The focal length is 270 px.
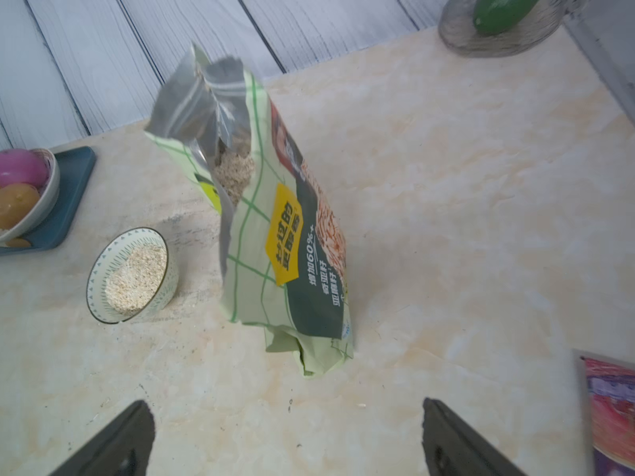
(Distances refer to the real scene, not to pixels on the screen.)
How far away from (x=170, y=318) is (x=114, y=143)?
382mm

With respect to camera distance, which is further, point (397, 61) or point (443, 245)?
point (397, 61)

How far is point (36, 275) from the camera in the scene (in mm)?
395

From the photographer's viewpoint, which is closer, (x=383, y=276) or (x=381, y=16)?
(x=383, y=276)

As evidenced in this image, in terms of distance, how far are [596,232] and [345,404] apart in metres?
0.27

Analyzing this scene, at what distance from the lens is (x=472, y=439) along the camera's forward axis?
7.2 centimetres

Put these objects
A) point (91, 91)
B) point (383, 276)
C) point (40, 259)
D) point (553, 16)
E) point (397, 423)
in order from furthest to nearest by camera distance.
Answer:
point (91, 91), point (40, 259), point (553, 16), point (383, 276), point (397, 423)

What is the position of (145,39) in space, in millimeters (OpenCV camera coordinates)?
(-295, -314, 441)

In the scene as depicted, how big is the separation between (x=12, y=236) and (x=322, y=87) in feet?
1.83

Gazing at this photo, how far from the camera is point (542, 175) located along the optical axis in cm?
30.1

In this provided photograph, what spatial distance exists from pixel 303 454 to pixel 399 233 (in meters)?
0.23

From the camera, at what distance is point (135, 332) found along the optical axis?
0.32m

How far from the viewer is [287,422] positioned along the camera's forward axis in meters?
0.25

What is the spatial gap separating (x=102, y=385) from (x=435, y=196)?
0.45 m

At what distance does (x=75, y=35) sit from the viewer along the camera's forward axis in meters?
0.43

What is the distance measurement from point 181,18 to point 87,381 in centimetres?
52.2

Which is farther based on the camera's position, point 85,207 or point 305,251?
point 85,207

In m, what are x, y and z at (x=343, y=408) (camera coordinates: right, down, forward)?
(0.024, 0.149, 0.248)

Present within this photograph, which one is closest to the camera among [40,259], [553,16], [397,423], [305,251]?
[305,251]

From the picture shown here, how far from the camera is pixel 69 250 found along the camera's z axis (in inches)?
15.87

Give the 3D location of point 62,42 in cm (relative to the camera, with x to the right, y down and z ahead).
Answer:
(-44.1, -31.5, 43.3)

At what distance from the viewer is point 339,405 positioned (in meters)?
0.25

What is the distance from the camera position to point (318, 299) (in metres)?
0.16
